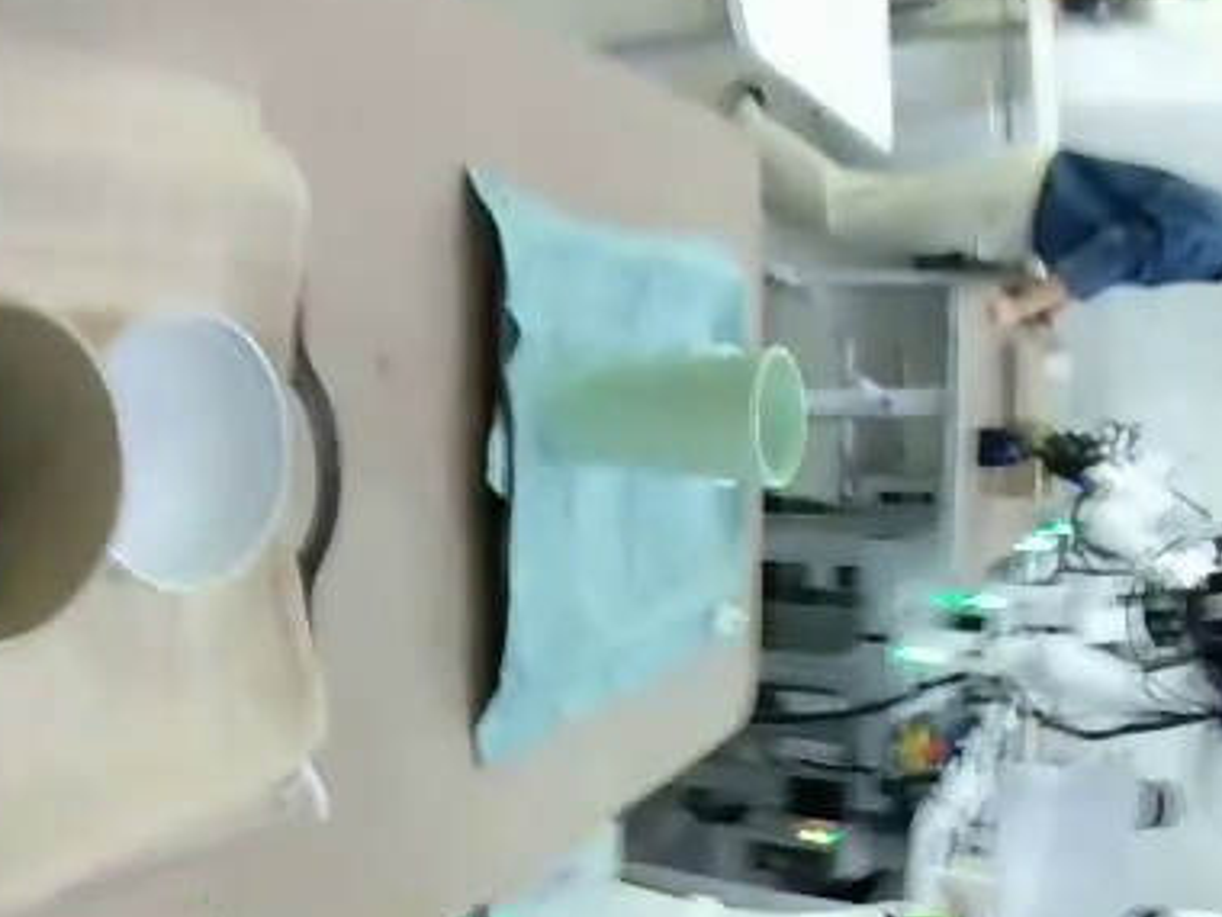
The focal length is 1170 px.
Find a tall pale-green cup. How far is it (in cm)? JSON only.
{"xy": [718, 416], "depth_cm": 69.6}
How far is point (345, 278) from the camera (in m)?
0.593
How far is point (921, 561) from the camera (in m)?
2.974
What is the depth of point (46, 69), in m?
0.406
